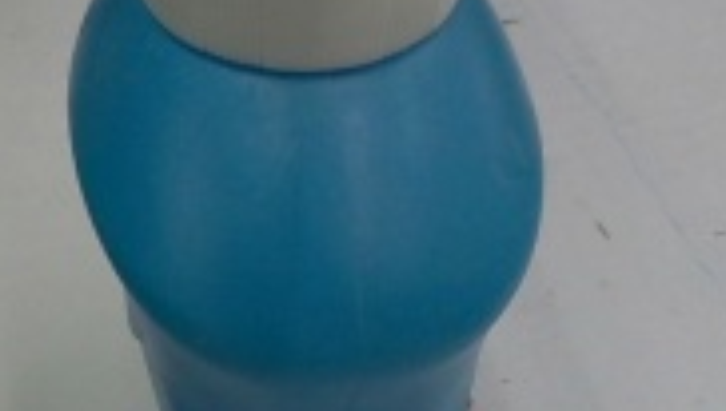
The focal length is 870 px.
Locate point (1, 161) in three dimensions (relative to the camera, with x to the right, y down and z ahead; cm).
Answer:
(-13.2, -1.6, 30.6)

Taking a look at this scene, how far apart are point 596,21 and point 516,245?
31.2 centimetres

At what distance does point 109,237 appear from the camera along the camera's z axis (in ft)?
0.28

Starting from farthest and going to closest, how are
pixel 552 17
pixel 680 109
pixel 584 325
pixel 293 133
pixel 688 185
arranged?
1. pixel 552 17
2. pixel 680 109
3. pixel 688 185
4. pixel 584 325
5. pixel 293 133

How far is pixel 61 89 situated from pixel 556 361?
20.9 cm

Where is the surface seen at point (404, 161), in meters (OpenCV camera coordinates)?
(0.004, -0.004, 0.081)

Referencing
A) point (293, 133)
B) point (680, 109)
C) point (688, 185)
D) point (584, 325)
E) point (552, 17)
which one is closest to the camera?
point (293, 133)

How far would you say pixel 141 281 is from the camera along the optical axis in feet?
0.27

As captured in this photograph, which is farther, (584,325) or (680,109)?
(680,109)

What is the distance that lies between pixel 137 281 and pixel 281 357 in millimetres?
16

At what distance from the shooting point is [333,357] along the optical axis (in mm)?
82

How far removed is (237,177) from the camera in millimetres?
79

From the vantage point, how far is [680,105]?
1.151 feet

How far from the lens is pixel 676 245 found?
30.4 centimetres

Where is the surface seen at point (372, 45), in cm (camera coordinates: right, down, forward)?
(0.1, -1.4, 7.8)

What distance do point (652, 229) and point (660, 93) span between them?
71 millimetres

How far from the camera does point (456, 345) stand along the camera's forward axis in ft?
0.29

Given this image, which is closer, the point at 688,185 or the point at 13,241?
the point at 13,241

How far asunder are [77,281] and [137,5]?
0.21 meters

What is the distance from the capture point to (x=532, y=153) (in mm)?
93

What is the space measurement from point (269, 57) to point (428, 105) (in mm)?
16

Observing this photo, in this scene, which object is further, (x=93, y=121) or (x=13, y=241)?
(x=13, y=241)

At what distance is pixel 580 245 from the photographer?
30.0 cm
